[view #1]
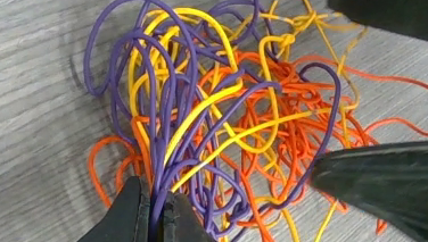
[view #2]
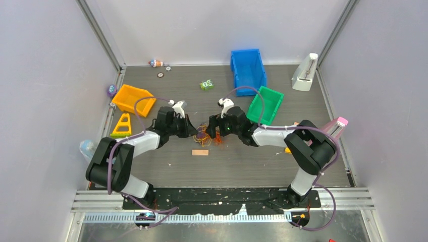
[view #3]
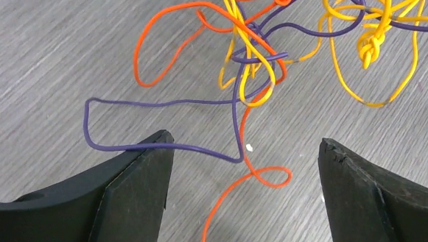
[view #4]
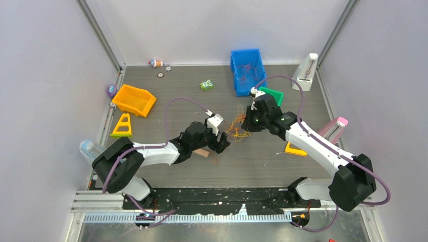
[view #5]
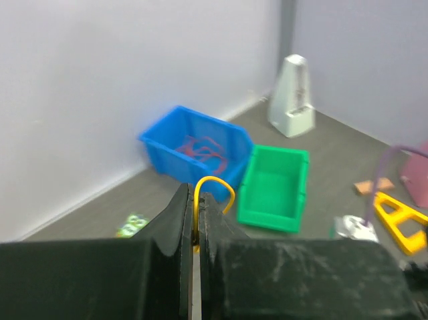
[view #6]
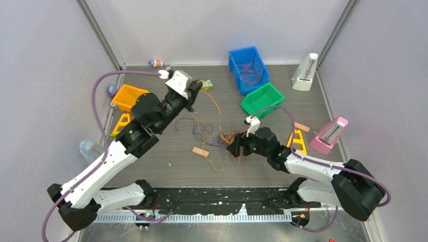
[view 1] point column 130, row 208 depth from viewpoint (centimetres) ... 11.6
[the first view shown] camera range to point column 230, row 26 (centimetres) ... 21.5
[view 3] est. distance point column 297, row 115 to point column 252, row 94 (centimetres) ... 3.7
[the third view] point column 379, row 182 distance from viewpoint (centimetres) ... 8.5
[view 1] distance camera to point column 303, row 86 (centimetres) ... 20.9
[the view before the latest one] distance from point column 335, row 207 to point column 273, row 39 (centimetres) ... 53.0
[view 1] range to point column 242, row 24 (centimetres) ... 21.8
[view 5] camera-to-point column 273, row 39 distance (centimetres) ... 86.7
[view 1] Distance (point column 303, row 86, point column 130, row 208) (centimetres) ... 11.4
